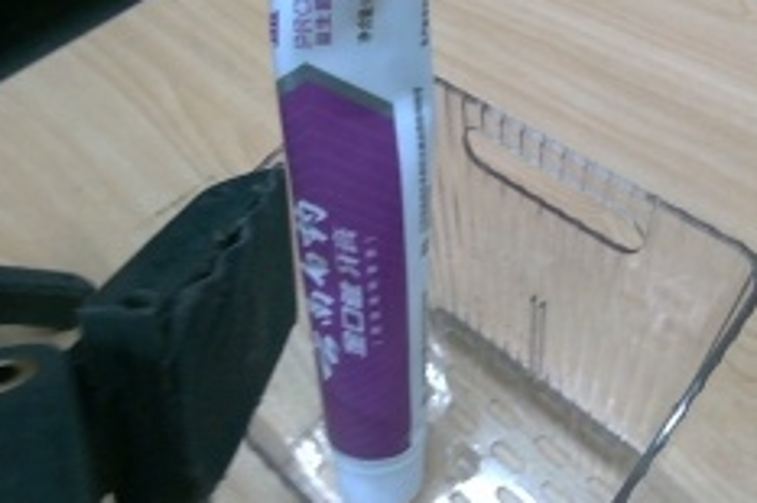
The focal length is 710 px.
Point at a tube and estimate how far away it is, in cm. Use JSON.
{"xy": [349, 180], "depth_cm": 16.6}
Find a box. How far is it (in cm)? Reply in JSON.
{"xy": [609, 313], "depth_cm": 18.6}
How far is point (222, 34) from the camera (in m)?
0.387
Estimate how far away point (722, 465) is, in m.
0.224
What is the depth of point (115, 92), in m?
0.360
